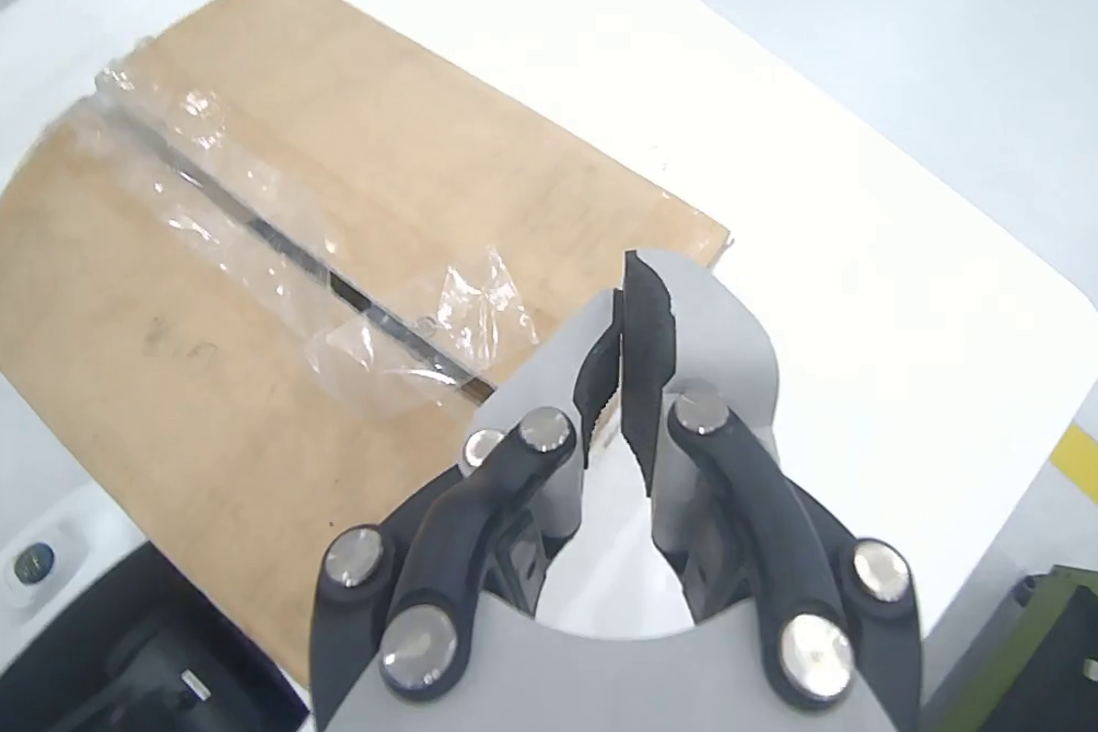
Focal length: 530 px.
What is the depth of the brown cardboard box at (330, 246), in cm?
22.9
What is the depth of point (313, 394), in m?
0.213
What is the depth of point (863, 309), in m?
0.396
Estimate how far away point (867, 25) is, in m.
1.269
